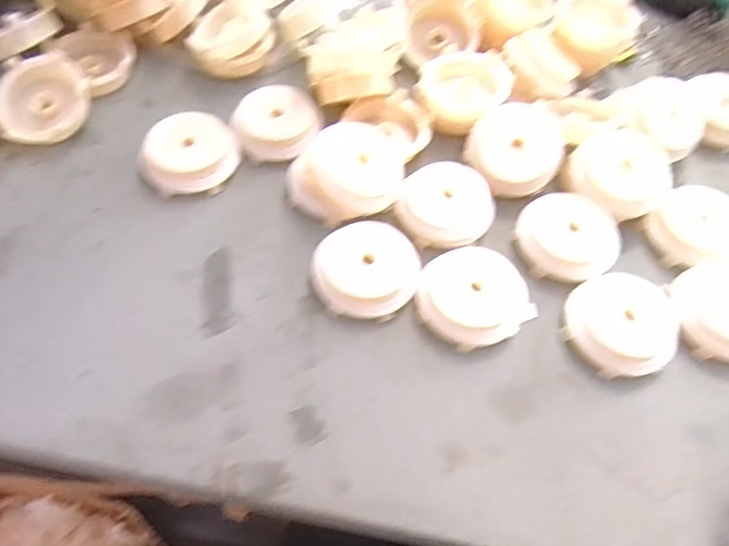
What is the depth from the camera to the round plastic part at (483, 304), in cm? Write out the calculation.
Edges: (419, 318), (522, 276)
Actual span across the line of sight: about 6.2 cm
Span in the image = sqrt((522 - 419)^2 + (318 - 276)^2) = 111 px
Focal length: about 550 px
Depth = focal length * actual span / span in the image = 550 * 6.2 / 111 = 30.7 cm
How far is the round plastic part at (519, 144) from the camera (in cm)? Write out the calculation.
Edges: (462, 151), (564, 151)
Actual span across the line of sight: about 6.5 cm
Span in the image = 564 - 462 = 102 px
Depth = focal length * actual span / span in the image = 550 * 6.5 / 102 = 35.0 cm
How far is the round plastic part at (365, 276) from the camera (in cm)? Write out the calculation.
Edges: (310, 268), (421, 268)
Actual span across the line of sight: about 6.3 cm
Span in the image = 421 - 310 = 111 px
Depth = focal length * actual span / span in the image = 550 * 6.3 / 111 = 31.2 cm
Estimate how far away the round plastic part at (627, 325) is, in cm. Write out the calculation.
Edges: (561, 329), (679, 329)
Actual span across the line of sight: about 6.6 cm
Span in the image = 679 - 561 = 118 px
Depth = focal length * actual span / span in the image = 550 * 6.6 / 118 = 30.8 cm
